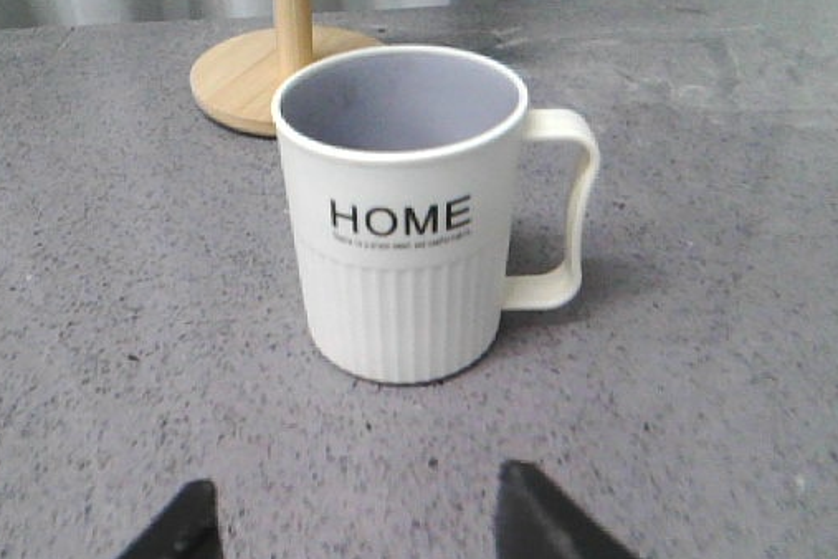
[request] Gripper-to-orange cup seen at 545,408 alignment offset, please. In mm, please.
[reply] The camera can't see the orange cup from here.
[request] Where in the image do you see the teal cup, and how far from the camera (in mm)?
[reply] I don't see the teal cup anywhere in the frame.
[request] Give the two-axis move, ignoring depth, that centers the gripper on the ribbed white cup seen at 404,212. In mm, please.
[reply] right by 14 mm; up by 11 mm
